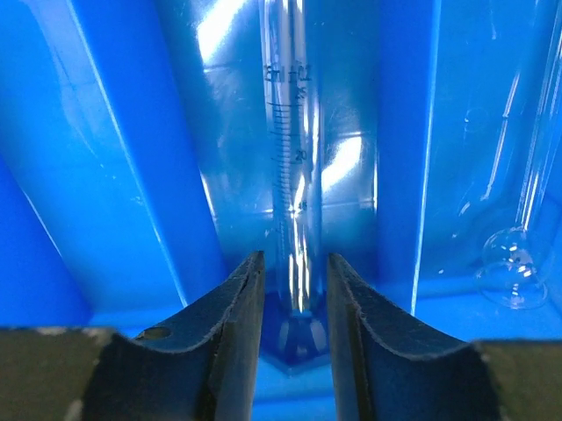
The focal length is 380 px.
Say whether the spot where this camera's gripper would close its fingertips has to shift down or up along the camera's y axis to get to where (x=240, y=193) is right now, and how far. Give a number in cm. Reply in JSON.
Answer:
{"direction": "up", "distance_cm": 2.7}

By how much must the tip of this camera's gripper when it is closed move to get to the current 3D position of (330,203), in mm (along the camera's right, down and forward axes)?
(18, -22, 32)

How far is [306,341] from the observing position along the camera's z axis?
165 millimetres

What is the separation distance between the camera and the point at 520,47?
145mm

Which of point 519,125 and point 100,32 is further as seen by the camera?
point 519,125

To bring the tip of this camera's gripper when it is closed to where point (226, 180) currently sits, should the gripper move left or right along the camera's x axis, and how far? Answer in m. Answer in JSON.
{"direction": "left", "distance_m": 0.030}

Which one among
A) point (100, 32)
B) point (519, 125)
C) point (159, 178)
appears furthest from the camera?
point (519, 125)

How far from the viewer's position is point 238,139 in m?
0.17

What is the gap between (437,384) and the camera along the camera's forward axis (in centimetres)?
4.3

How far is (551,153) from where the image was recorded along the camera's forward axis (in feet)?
0.54

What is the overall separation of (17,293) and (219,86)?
125 millimetres

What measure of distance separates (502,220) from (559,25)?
0.292ft

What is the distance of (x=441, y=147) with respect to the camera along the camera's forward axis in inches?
6.62

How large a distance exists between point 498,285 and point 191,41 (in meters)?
0.18

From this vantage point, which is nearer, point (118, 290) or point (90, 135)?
point (90, 135)

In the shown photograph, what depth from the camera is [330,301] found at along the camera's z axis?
12.8cm

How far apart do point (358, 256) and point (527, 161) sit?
0.09 metres

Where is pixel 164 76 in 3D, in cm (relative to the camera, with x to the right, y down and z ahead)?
(-4.3, -4.9, 14.2)

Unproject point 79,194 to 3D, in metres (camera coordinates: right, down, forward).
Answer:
(-0.094, -0.008, 0.181)

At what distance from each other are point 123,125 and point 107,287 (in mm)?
131

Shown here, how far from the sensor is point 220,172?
174mm

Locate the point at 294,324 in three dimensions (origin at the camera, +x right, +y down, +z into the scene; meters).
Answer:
(0.006, 0.051, 0.168)

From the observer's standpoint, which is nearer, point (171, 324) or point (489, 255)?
point (171, 324)

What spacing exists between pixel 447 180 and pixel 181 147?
0.12 meters

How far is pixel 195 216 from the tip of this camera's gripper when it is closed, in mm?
46

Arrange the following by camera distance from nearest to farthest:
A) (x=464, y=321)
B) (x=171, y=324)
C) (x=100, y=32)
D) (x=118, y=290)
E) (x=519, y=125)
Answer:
(x=171, y=324) < (x=100, y=32) < (x=519, y=125) < (x=464, y=321) < (x=118, y=290)

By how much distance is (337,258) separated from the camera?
133 mm
